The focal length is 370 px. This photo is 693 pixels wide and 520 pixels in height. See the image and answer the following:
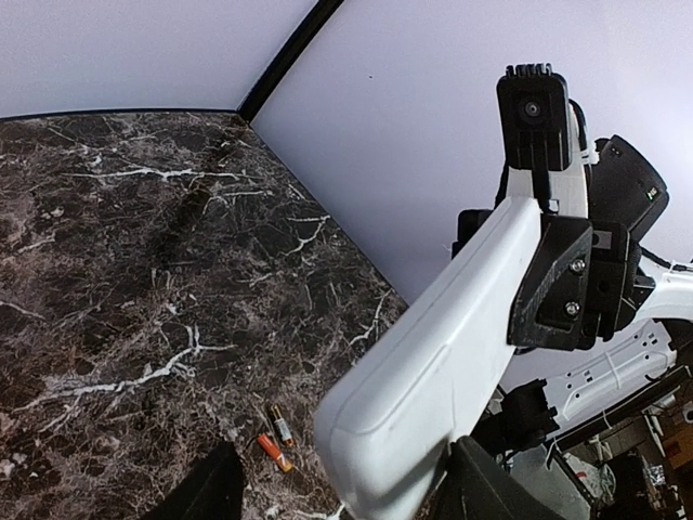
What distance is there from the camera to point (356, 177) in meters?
0.71

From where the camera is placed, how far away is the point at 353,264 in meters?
0.63

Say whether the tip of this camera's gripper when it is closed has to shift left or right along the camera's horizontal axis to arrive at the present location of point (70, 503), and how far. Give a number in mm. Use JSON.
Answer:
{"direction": "left", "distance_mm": 193}

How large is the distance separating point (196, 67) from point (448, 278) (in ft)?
2.09

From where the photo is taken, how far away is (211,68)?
589 mm

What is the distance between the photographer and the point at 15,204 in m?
0.28

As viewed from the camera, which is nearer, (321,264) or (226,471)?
(226,471)

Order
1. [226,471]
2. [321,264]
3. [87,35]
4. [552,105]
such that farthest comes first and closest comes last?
[321,264] > [87,35] > [552,105] > [226,471]

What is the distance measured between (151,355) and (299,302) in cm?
21.7

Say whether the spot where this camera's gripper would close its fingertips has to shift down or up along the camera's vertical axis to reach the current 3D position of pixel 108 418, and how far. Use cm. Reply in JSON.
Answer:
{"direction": "down", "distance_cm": 7.2}

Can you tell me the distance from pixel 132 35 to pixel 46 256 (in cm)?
33.9

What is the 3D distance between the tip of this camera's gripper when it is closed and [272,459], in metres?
0.26

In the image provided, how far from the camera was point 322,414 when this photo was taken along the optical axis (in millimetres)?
71

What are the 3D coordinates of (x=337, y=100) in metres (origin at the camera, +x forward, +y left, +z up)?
(0.692, 0.001, 0.319)

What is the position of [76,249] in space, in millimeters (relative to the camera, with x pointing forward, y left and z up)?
(307, 259, 12)

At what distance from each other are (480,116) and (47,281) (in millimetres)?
661

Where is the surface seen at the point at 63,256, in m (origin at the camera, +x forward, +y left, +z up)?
(0.292, 0.265, 0.005)

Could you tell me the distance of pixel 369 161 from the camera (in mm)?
696

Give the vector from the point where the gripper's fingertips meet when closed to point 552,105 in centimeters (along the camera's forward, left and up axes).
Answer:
(5.5, -10.1, 12.9)

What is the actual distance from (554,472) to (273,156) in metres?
0.89

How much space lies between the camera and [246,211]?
20.79 inches

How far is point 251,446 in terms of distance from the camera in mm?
309

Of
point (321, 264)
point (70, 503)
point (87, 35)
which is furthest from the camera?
point (321, 264)

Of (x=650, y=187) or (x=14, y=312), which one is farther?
(x=14, y=312)

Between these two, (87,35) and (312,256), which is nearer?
(87,35)

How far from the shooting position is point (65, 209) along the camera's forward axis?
0.32 metres

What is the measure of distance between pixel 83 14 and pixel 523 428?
2.591 ft
